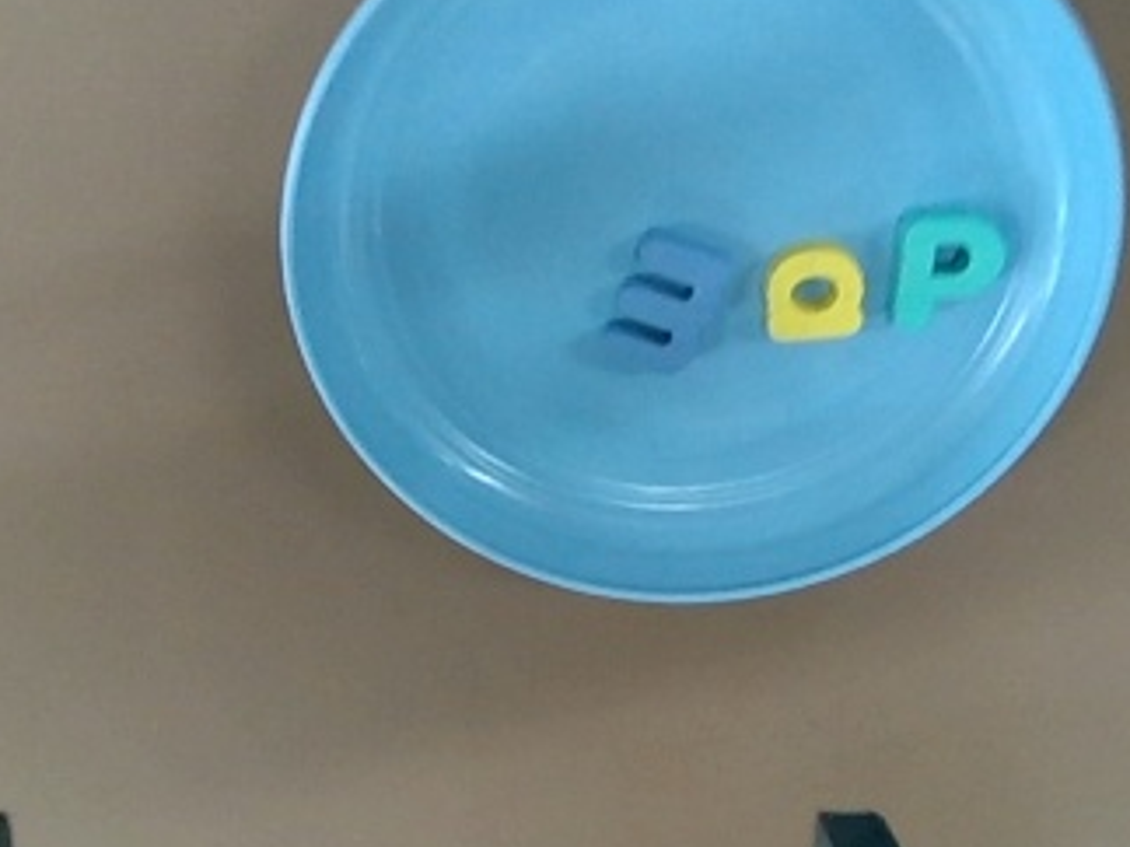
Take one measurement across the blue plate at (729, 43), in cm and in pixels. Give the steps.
Actual size ~ 19.4 cm
Edge pixels: (285, 215), (1121, 215)
Apparent size = 1121 - 285 = 836 px
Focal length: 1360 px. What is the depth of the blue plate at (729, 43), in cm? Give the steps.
Depth = focal length * actual size / apparent size = 1360 * 19.4 / 836 = 31.6 cm
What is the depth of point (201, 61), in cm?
32.6
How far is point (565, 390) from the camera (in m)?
0.357
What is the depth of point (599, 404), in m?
0.359
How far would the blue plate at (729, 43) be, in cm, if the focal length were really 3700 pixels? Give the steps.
Depth = focal length * actual size / apparent size = 3700 * 19.4 / 836 = 85.9 cm
